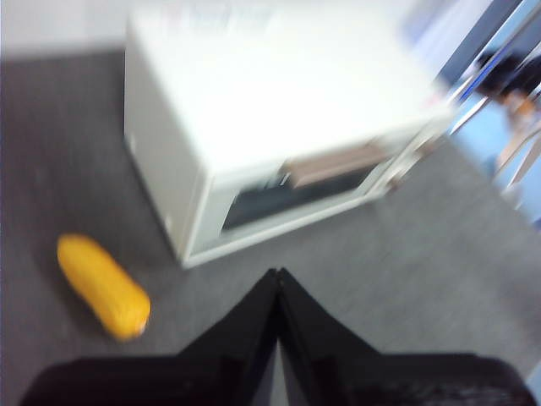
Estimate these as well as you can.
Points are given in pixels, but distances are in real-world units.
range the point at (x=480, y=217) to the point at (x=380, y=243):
0.257 metres
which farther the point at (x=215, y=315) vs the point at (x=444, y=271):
the point at (x=444, y=271)
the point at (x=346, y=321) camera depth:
0.514 metres
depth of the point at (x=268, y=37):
0.476 metres
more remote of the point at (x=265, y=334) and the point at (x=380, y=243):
the point at (x=380, y=243)
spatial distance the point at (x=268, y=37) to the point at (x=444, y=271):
0.448 metres
